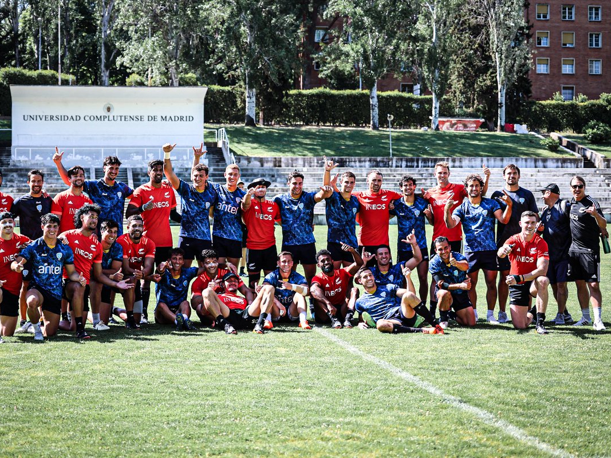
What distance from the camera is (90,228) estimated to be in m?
8.92

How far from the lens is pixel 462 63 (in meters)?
48.5

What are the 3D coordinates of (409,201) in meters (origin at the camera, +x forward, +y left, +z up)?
(10.34, -1.49, 0.40)

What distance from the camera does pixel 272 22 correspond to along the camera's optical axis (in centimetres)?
3923

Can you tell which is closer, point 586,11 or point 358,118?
point 358,118

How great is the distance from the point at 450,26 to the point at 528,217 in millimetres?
39292

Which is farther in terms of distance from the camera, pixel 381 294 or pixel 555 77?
pixel 555 77

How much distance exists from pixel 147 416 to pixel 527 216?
5921 mm

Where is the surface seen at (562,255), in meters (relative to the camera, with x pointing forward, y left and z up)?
(9.89, -3.53, -0.36)

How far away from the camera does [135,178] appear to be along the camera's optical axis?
28594 mm

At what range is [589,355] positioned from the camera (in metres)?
7.70

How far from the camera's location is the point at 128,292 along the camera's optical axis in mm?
9198

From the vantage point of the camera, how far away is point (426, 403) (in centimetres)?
583

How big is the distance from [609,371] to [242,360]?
3.62 m

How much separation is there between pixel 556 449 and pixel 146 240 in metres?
6.37

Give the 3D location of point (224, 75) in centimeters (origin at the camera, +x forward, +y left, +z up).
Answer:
(4720, 538, 1013)

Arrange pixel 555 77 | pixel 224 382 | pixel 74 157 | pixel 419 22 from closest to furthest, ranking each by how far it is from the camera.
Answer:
1. pixel 224 382
2. pixel 74 157
3. pixel 419 22
4. pixel 555 77

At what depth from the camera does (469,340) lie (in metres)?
8.49

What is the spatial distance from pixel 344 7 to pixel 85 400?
125 feet

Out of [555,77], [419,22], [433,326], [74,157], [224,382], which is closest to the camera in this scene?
[224,382]

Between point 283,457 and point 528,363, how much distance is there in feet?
11.7

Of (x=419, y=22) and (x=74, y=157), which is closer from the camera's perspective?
(x=74, y=157)

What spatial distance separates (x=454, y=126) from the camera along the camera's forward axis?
4839cm
